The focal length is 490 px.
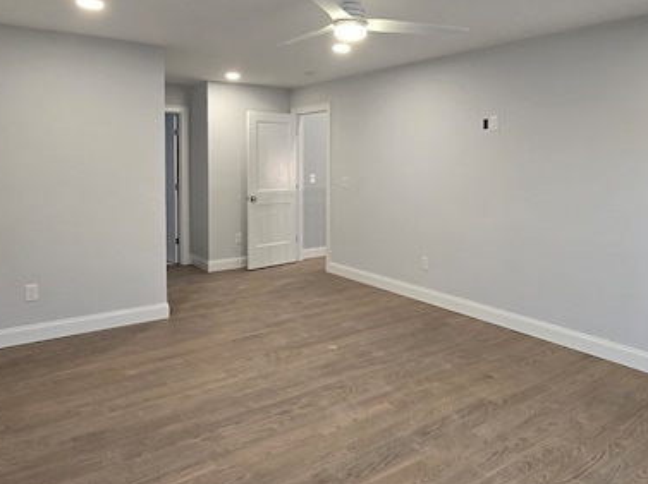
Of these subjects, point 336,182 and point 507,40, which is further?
point 336,182

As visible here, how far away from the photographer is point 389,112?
5.34 metres

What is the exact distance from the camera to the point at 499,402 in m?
3.10

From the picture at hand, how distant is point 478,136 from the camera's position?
441 centimetres

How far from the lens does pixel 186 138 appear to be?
22.3 ft

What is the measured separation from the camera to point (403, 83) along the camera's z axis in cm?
512

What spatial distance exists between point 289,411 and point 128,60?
10.5 ft

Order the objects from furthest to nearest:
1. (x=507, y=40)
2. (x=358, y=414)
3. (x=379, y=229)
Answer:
1. (x=379, y=229)
2. (x=507, y=40)
3. (x=358, y=414)

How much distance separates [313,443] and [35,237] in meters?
2.84

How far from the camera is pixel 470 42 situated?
399 centimetres

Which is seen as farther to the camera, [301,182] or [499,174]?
[301,182]

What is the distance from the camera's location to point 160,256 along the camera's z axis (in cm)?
470

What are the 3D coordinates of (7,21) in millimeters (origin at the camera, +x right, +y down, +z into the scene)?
(-2335, -1658, 3657)

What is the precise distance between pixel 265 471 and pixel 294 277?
3.82m

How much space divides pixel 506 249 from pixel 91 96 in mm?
3776

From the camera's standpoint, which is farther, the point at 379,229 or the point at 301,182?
the point at 301,182

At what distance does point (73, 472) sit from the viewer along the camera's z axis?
2.57 meters

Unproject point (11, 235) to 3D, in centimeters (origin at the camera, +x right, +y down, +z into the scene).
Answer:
(-239, -8, 403)

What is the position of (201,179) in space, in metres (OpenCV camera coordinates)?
(-1.58, -0.86, 6.56)

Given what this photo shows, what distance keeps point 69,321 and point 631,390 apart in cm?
424

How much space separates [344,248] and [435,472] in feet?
13.0

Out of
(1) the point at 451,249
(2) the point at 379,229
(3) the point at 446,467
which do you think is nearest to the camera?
(3) the point at 446,467

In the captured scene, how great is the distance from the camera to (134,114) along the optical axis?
14.3 ft
